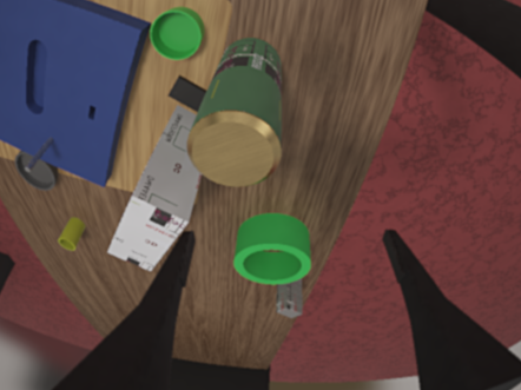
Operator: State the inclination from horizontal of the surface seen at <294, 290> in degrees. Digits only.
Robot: 90
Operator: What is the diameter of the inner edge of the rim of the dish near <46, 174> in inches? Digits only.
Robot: 2.5
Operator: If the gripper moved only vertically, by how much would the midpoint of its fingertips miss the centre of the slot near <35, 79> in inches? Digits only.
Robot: 9.8
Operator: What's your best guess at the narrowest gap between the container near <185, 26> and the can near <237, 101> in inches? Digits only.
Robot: 0.8
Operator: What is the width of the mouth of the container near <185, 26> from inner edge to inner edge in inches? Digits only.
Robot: 1.6
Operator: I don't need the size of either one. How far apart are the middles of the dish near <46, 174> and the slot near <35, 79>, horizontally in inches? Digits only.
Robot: 6.3
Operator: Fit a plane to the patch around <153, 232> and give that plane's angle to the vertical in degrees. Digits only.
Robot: 90
